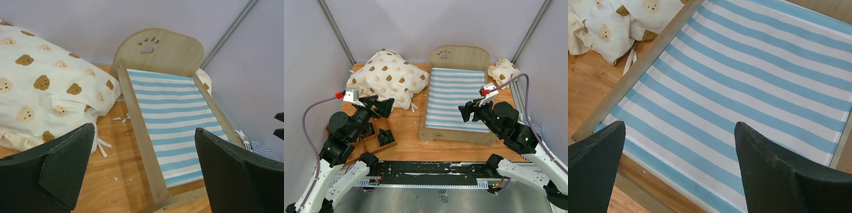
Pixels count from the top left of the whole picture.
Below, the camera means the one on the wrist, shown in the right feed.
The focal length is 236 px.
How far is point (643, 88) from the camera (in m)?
0.42
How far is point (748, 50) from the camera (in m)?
0.46
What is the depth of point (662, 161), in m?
0.36
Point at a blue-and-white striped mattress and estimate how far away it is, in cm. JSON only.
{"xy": [751, 68], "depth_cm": 44.1}
